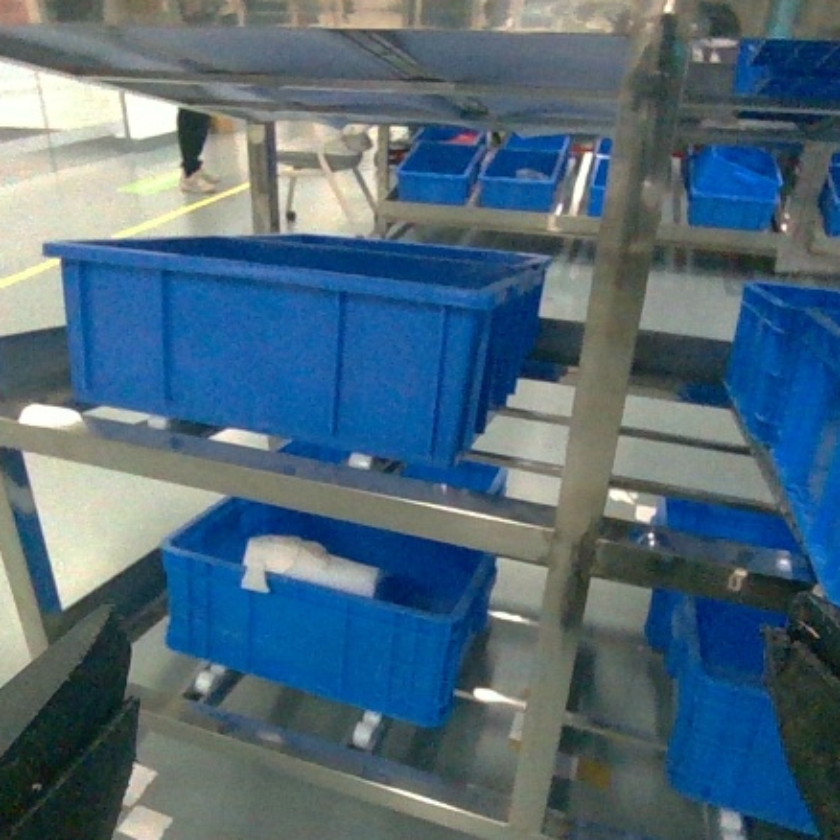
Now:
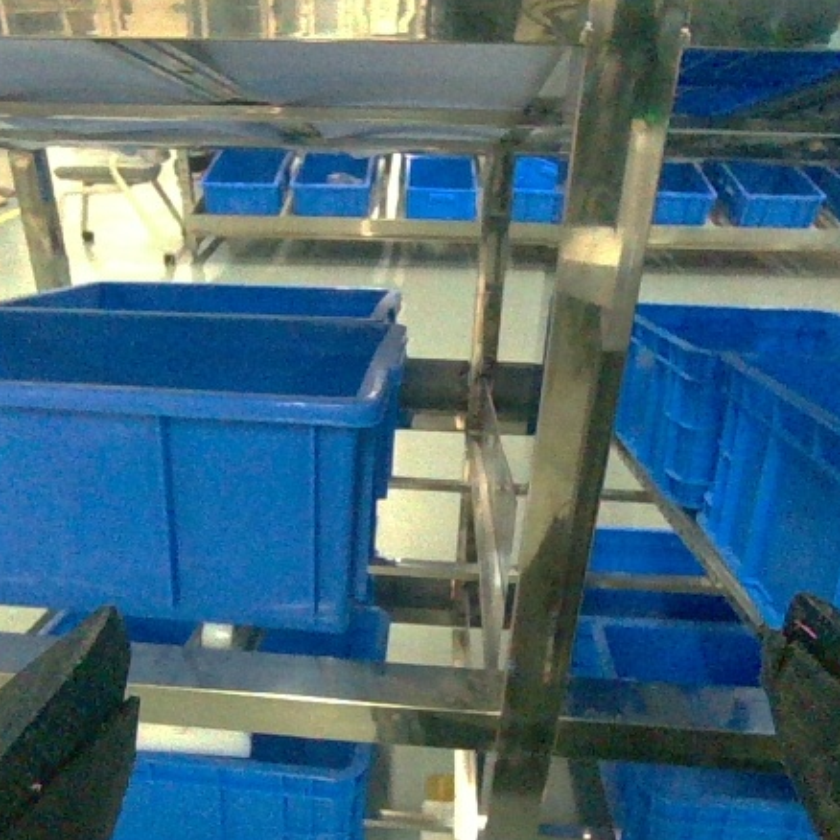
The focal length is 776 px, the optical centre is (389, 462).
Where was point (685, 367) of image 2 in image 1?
[779, 322]
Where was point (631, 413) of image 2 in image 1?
[740, 372]
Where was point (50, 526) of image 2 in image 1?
[257, 368]
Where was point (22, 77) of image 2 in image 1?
[278, 56]
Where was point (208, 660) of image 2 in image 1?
[350, 473]
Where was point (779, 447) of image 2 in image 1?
[824, 372]
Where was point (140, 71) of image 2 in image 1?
[356, 53]
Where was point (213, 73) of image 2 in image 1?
[404, 55]
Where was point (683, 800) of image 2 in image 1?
[724, 682]
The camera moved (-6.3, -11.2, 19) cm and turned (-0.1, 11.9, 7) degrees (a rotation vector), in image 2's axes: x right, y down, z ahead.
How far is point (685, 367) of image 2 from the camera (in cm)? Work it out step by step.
Match in image 1: (779, 322)
Lens distortion: small
Without the rotation = (779, 322) rotated by (0.1, -11.9, -7) degrees = (576, 297)
Parallax in x = 576 - 685 = -109 px
Pixels from centre = 576 - 389 = 187 px
Depth = (focal length × move right - pixels from centre × move ahead) / parallax = (776 × (-6.3) - 187 × 19) / (-109) = (-4888.8 - 3553) / (-109) = -8441.8 / (-109) = 77.4 cm
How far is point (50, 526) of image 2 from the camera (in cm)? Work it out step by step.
Match in image 1: (257, 368)
Lens distortion: small
Without the rotation = (257, 368) rotated by (0.1, -11.9, -7) degrees = (71, 389)
Parallax in y = 389 - 526 = -137 px
Pixels from centre = 389 - 462 = -73 px
Depth = (focal length × move down - pixels from centre × move ahead) / parallax = (776 × (-11.2) - (-73) × 19) / (-137) = (-8691.2 - (-1387)) / (-137) = -7304.2 / (-137) = 53.3 cm
